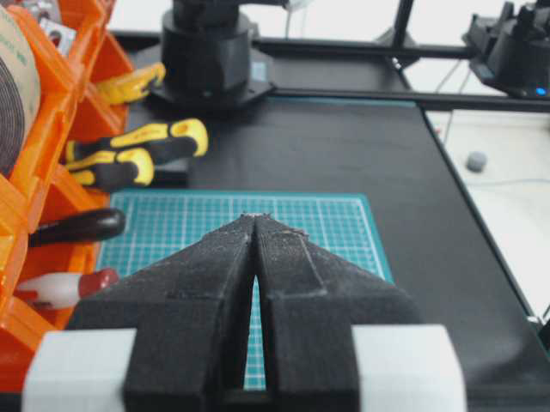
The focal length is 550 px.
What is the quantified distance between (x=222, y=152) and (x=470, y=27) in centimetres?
51.9

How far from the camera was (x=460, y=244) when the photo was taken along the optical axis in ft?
1.849

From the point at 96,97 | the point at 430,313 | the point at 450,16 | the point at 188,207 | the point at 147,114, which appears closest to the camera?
the point at 96,97

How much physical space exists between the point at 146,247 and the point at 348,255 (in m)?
0.193

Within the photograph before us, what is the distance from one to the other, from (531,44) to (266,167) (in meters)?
0.420

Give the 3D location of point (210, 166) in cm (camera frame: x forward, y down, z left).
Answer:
(62.3, -4.1, 6.2)

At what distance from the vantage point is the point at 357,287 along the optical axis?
0.269 feet

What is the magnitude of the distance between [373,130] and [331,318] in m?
0.660

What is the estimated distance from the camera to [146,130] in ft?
1.191

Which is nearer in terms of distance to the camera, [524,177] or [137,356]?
[137,356]

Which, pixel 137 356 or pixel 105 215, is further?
pixel 105 215

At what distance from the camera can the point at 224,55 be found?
681 millimetres

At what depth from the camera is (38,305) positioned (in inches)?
11.00

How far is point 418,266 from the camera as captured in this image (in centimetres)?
53.1

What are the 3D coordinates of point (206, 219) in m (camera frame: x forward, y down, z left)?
(0.554, 0.017, 0.058)

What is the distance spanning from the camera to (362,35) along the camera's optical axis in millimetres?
1785

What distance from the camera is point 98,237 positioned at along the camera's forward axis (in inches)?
12.33

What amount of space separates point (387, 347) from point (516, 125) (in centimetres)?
230.6

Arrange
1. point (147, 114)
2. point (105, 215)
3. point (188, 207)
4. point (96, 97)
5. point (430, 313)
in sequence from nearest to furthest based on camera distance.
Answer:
point (105, 215)
point (96, 97)
point (430, 313)
point (188, 207)
point (147, 114)

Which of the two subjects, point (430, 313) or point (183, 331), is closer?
point (183, 331)

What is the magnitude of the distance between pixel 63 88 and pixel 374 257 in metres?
0.349

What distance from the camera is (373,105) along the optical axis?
29.89 inches

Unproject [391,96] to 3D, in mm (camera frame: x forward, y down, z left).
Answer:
(760, -148, -176)
